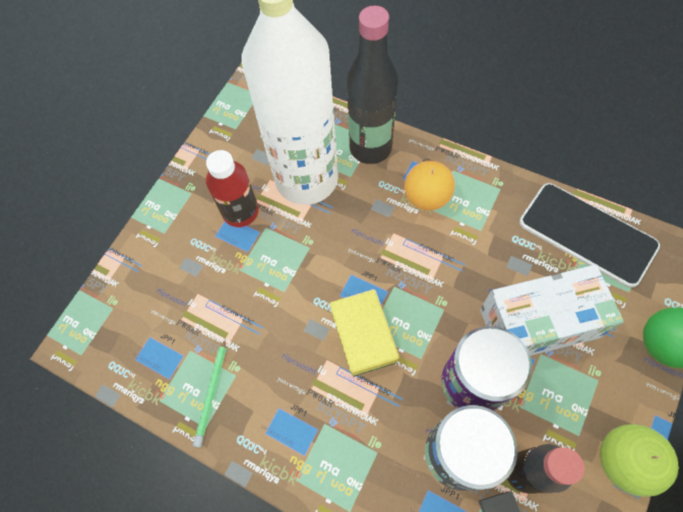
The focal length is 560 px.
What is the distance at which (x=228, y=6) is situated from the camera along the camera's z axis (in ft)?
6.165

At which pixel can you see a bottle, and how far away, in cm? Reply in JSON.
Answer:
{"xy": [293, 101], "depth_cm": 56.1}

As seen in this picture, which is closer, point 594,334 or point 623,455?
point 623,455

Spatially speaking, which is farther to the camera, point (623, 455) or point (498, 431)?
point (623, 455)

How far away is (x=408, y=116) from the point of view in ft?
5.495

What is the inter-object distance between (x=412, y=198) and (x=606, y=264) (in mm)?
247

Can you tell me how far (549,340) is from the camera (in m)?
0.609

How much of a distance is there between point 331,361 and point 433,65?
1.319 metres

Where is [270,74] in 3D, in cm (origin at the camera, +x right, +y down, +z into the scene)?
(-6.8, -17.4, 53.7)

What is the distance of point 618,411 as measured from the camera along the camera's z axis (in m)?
0.642

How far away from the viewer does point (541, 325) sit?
61.3cm

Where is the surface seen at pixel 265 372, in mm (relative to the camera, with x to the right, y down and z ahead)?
(-91, 139, 670)

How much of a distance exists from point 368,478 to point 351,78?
1.481 feet

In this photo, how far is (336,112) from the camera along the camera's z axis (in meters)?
0.817

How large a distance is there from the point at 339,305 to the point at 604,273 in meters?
0.325

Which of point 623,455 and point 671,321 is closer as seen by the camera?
point 623,455

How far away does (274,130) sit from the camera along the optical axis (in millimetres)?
611

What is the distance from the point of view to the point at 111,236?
155.2cm
